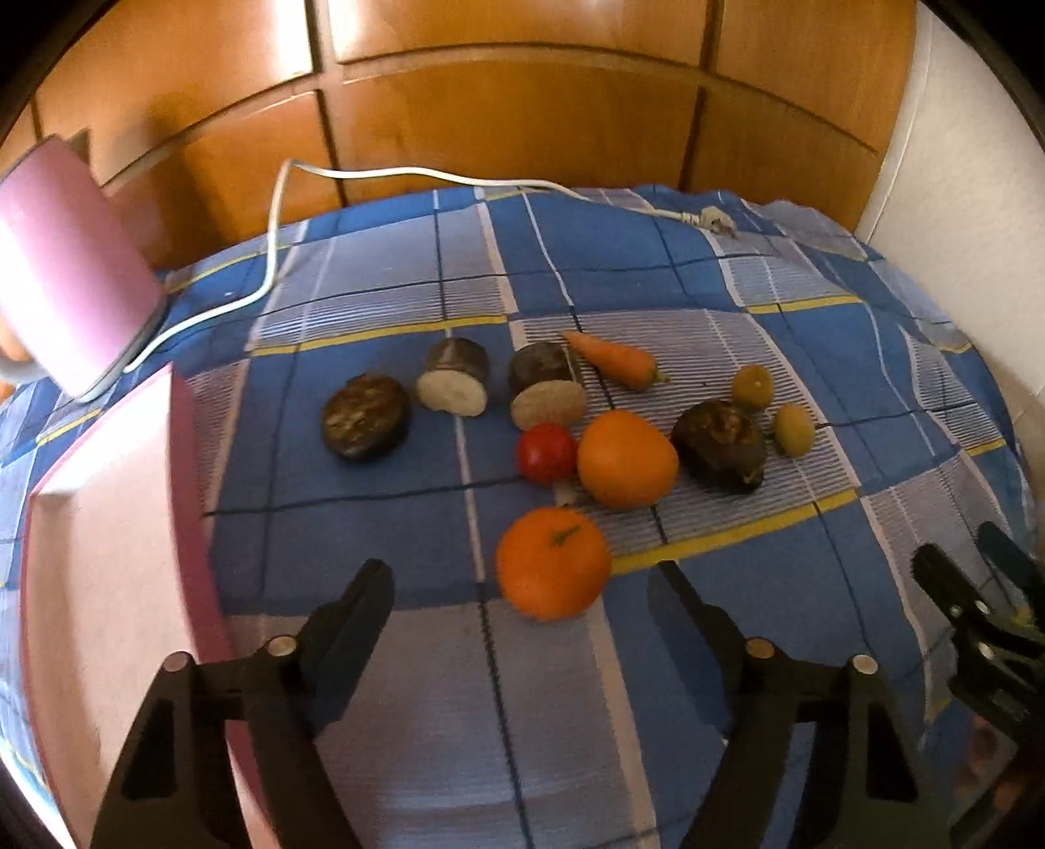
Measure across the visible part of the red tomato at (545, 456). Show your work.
Real span: about 2.7 cm
Edge pixels: (544, 486), (548, 422)
Span in pixels = sqrt((548 - 544)^2 + (486 - 422)^2) = 64 px
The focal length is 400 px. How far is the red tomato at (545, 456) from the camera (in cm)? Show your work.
Depth = focal length * real span / span in pixels = 400 * 2.7 / 64 = 16.9 cm
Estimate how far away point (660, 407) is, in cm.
19.8
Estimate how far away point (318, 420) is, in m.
0.18
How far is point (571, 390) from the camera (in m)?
0.16
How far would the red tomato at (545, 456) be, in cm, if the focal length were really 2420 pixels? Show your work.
Depth = focal length * real span / span in pixels = 2420 * 2.7 / 64 = 102.1 cm
